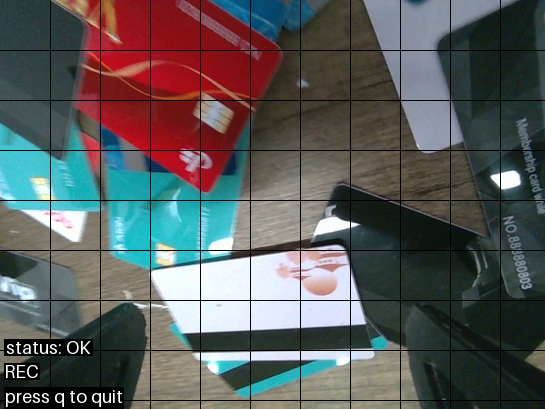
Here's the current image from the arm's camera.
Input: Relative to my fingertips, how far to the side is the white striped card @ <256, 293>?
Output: Left by 0.3 in
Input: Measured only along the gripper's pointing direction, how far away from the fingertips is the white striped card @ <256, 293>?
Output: 1.4 in
